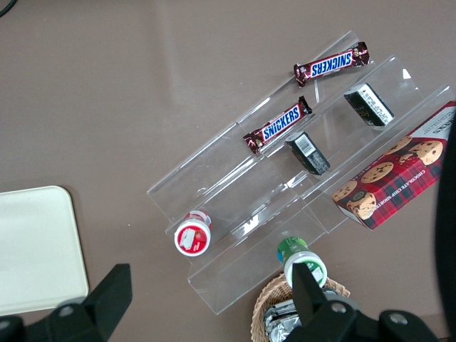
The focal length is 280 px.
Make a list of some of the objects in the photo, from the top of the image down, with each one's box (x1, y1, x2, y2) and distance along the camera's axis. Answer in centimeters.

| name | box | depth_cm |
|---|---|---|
| brown candy bar | [294, 42, 369, 87] | 51.3 |
| small black box | [344, 83, 394, 126] | 42.5 |
| brown candy bar | [243, 96, 312, 154] | 49.9 |
| red cookie box | [332, 101, 456, 229] | 37.5 |
| small black box | [286, 132, 330, 175] | 42.9 |
| wicker basket | [251, 273, 350, 342] | 60.3 |
| silver foil packet | [267, 314, 301, 342] | 54.3 |

